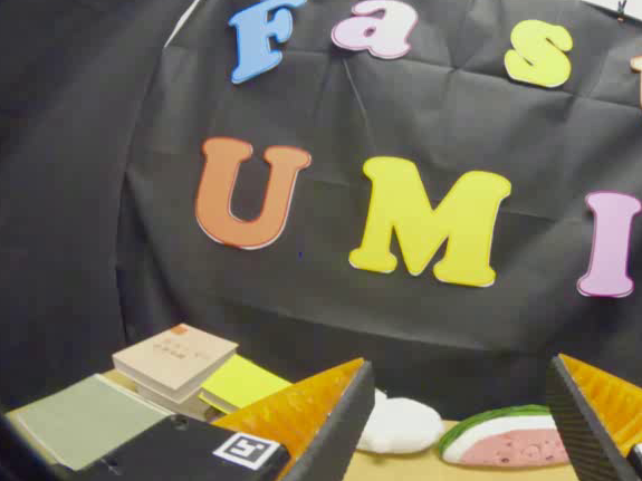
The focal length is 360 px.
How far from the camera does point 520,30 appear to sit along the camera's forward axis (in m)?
0.72

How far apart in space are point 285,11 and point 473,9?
60.9 centimetres

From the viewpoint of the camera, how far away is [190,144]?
1.01 meters

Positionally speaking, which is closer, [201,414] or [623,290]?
[201,414]

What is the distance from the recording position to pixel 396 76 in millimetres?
839

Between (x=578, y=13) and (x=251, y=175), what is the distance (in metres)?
1.11

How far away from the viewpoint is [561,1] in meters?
0.67

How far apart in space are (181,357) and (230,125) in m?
0.71

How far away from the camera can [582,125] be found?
679 millimetres

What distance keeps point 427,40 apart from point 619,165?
0.66 meters

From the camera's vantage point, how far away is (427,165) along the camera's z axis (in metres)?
0.81

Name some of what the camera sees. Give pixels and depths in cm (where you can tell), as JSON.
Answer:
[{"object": "grey-green flat board", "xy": [83, 420]}, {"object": "watermelon-slice toy", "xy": [507, 439], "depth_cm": 44.9}]

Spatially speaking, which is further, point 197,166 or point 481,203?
point 197,166

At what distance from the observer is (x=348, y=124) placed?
87.8 centimetres

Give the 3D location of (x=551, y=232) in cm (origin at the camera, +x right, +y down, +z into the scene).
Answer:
(52.8, -1.6, 71.3)

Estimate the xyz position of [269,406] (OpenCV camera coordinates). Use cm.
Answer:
(-2.5, 6.7, 11.7)

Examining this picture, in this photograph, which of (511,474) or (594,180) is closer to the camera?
(511,474)

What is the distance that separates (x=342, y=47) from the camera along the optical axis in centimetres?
89.4
